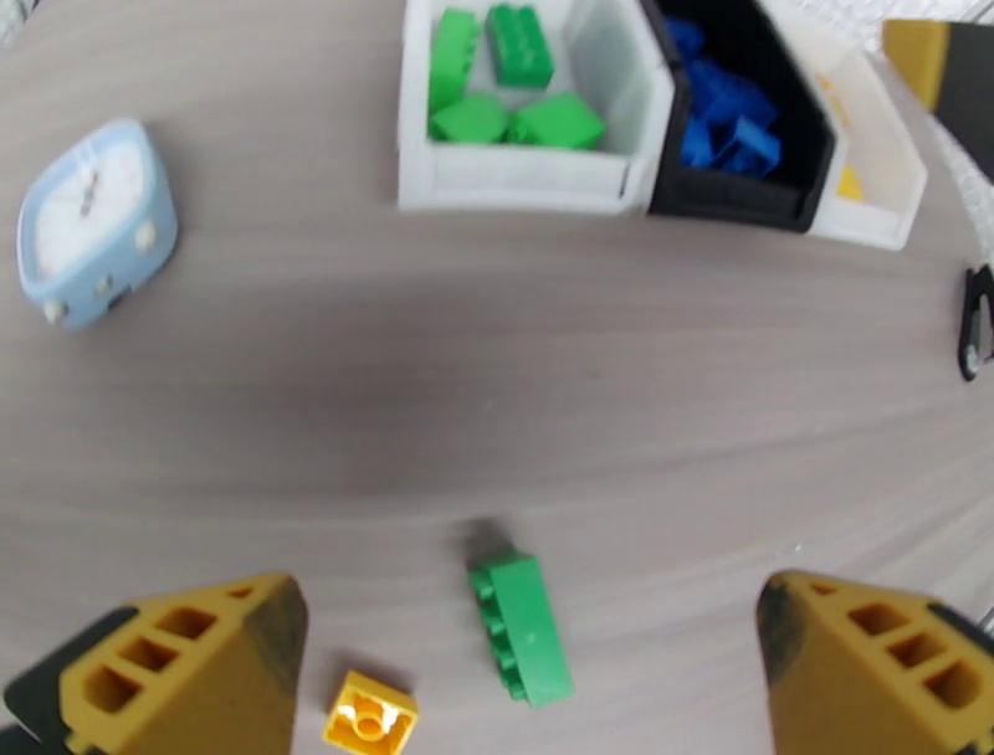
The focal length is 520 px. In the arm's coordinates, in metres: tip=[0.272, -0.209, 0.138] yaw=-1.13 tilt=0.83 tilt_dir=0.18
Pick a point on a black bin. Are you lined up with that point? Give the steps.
Black bin: pixel (743, 42)
Going straight down, the gripper lands at: (442, 563)
Gap right in the image ≈ 0.179 m
Gap up in the image ≈ 0.320 m
Image right, in the arm's axes = (cos(yaw), sin(yaw)) = (cos(-1.13), sin(-1.13)) = (0.427, -0.904)
Image up, in the arm's axes = (-sin(yaw), cos(yaw)) = (0.904, 0.427)
Move = gap right * image right + gap up * image up = 0.179 * (0.427, -0.904) + 0.320 * (0.904, 0.427) = (0.366, -0.025) m
New position = tip + move = (0.272, -0.209) + (0.366, -0.025) = (0.638, -0.234) m
Distance to move = sqrt(0.366^2 + (-0.025)^2) = 0.367 m
Lined up (within 0.02 m)? 0.367 >= 0.02, so no
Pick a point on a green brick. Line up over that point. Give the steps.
Green brick: pixel (508, 585)
Going straight down, the gripper lands at: (442, 563)
Gap right in the image ≈ 0.021 m
Gap up in the image ≈ -0.007 m
Image right, in the arm's axes = (cos(yaw), sin(yaw)) = (cos(-1.13), sin(-1.13)) = (0.427, -0.904)
Image up, in the arm's axes = (-sin(yaw), cos(yaw)) = (0.904, 0.427)
Move = gap right * image right + gap up * image up = 0.021 * (0.427, -0.904) + (-0.007) * (0.904, 0.427) = (0.003, -0.022) m
New position = tip + move = (0.272, -0.209) + (0.003, -0.022) = (0.275, -0.231) m
Distance to move = sqrt(0.003^2 + (-0.022)^2) = 0.022 m
Lined up before moving (within 0.02 m)? 0.022 >= 0.02, so no
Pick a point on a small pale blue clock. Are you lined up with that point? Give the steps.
Small pale blue clock: pixel (98, 226)
Going straight down, the gripper lands at: (442, 563)
Gap right in the image ≈ -0.176 m
Gap up in the image ≈ 0.126 m
Image right, in the arm's axes = (cos(yaw), sin(yaw)) = (cos(-1.13), sin(-1.13)) = (0.427, -0.904)
Image up, in the arm's axes = (-sin(yaw), cos(yaw)) = (0.904, 0.427)
Move = gap right * image right + gap up * image up = -0.176 * (0.427, -0.904) + 0.126 * (0.904, 0.427) = (0.039, 0.213) m
New position = tip + move = (0.272, -0.209) + (0.039, 0.213) = (0.311, 0.004) m
Distance to move = sqrt(0.039^2 + 0.213^2) = 0.217 m
Lined up (within 0.02 m)? 0.217 >= 0.02, so no
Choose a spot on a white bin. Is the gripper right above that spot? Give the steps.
White bin: pixel (601, 42)
Going straight down, the gripper lands at: (442, 563)
Gap right in the image ≈ 0.065 m
Gap up in the image ≈ 0.268 m
Image right, in the arm's axes = (cos(yaw), sin(yaw)) = (cos(-1.13), sin(-1.13)) = (0.427, -0.904)
Image up, in the arm's axes = (-sin(yaw), cos(yaw)) = (0.904, 0.427)
Move = gap right * image right + gap up * image up = 0.065 * (0.427, -0.904) + 0.268 * (0.904, 0.427) = (0.270, 0.056) m
New position = tip + move = (0.272, -0.209) + (0.270, 0.056) = (0.542, -0.153) m
Distance to move = sqrt(0.270^2 + 0.056^2) = 0.276 m
Lined up (within 0.02 m)? 0.276 >= 0.02, so no
